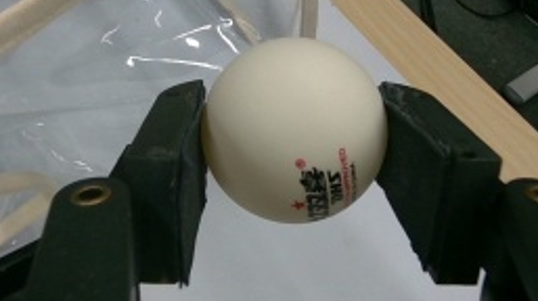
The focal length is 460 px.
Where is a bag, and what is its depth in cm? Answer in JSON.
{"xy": [15, 15], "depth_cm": 12.3}
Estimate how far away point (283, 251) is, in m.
0.29
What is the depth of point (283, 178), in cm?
8.0
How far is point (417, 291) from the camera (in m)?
0.29
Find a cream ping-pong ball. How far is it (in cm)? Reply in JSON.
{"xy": [294, 128], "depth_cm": 8.0}
